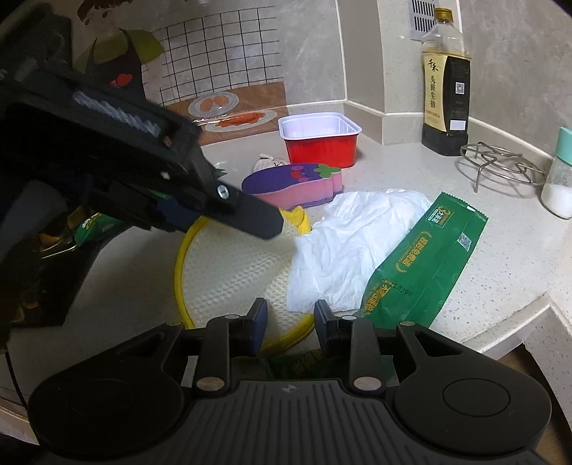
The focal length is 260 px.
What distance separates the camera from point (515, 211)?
239 millimetres

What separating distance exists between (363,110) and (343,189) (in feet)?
0.90

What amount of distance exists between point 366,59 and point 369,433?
566 mm

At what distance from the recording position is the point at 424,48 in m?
0.32

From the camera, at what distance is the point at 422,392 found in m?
0.05

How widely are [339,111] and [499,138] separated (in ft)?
1.25

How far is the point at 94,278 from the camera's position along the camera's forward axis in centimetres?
23.1

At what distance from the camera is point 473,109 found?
0.39 meters

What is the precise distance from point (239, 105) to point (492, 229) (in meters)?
0.56

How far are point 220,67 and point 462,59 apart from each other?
49.5cm

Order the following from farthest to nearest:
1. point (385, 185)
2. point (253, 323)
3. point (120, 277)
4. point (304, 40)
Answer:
point (304, 40) > point (385, 185) > point (120, 277) > point (253, 323)

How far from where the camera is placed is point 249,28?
445mm

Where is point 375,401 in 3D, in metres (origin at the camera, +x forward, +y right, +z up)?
(0.049, 0.019, -0.035)

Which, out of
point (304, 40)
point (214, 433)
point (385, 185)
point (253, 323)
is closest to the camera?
point (214, 433)

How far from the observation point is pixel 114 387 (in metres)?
0.05

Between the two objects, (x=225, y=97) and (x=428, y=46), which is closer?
(x=428, y=46)

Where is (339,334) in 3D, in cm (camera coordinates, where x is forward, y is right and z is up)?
(9.3, 1.9, -3.5)

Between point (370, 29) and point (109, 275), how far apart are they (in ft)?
1.84

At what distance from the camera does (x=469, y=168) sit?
0.34m

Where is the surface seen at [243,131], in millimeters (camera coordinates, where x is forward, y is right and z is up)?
(579, -107, 260)

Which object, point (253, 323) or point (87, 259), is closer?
point (253, 323)

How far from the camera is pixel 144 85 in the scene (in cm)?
47.3
